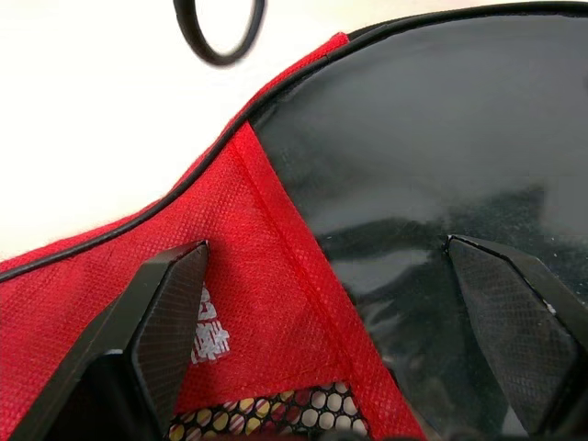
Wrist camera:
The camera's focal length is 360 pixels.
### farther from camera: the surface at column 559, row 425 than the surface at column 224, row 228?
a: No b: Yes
a

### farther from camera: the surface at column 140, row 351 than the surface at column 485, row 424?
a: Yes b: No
b

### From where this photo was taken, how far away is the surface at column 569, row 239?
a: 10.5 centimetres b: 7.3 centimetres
a

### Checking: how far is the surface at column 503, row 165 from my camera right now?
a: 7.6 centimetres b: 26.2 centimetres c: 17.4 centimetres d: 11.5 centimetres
d

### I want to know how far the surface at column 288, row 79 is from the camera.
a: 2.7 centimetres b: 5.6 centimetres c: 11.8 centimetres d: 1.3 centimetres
c

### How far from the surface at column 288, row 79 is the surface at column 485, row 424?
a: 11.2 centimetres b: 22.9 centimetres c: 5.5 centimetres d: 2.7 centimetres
a

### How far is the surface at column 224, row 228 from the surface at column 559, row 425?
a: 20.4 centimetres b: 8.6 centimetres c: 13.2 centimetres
b

